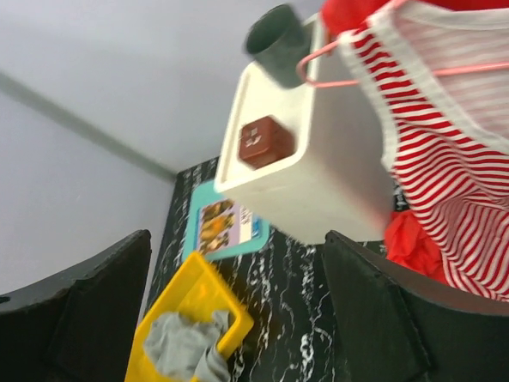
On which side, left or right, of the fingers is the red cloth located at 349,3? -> right
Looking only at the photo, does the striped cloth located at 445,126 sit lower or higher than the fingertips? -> higher
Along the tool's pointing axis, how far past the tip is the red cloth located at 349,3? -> 151 mm
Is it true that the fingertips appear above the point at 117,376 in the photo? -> yes
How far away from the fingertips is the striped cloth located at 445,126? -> 204 mm
